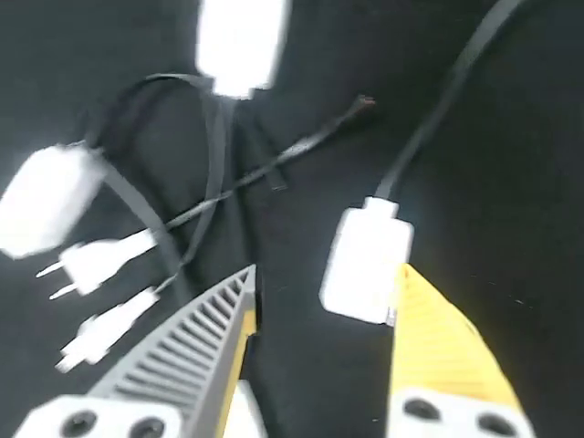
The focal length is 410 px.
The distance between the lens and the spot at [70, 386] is 21.7 cm.
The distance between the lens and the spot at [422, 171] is 20.4 cm.
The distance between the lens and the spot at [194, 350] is 9.4 cm.
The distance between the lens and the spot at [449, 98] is 20.1 cm.
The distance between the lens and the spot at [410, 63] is 19.9 cm.
